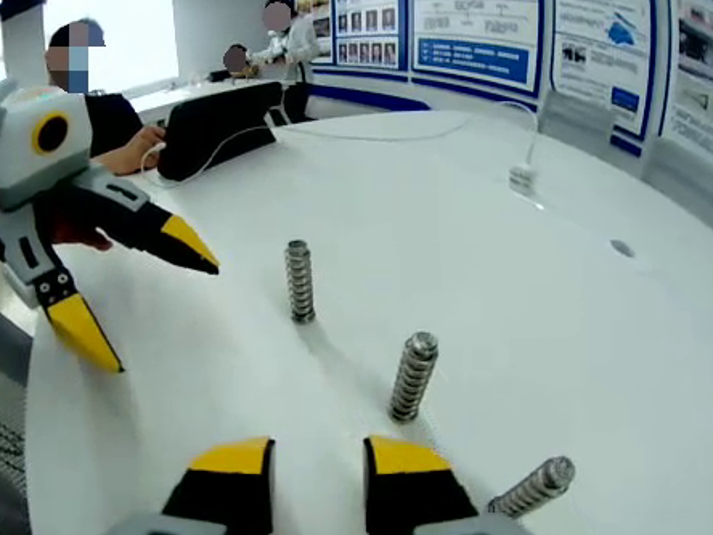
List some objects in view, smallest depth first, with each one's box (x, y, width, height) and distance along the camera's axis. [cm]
- silver metal spring: [487, 456, 88, 63], 8.1 cm
- silver metal spring: [389, 331, 49, 92], 13.2 cm
- silver metal spring: [286, 239, 29, 84], 19.7 cm
- black laptop: [157, 82, 126, 100], 46.7 cm
- gray mesh chair: [538, 90, 83, 72], 123.8 cm

